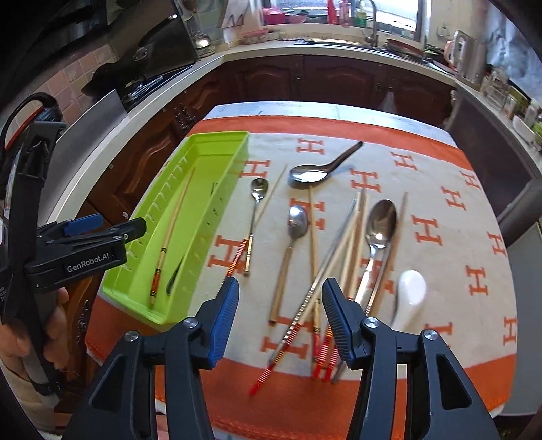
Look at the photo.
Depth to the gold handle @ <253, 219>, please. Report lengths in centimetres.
26.8 cm

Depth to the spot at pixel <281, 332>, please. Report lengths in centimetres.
19.5 cm

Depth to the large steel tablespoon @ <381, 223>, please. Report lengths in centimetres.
23.2 cm

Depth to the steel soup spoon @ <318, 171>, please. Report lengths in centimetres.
29.9 cm

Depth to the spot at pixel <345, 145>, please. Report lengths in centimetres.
34.3 cm

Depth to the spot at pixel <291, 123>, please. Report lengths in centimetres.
39.4 cm

